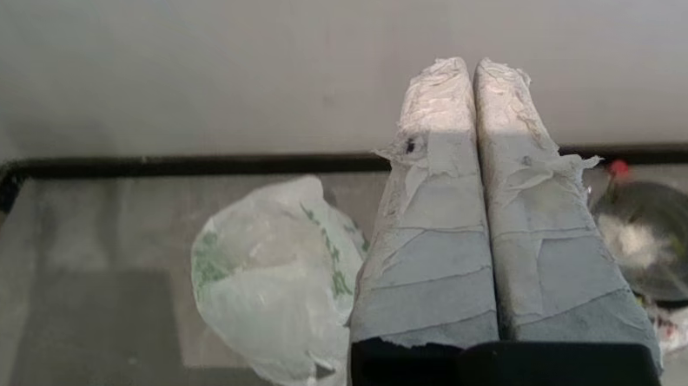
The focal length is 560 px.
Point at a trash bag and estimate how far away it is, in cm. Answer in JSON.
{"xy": [278, 249], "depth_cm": 62.7}
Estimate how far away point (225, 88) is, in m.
0.74
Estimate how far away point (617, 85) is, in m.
0.73
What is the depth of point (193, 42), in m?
0.67
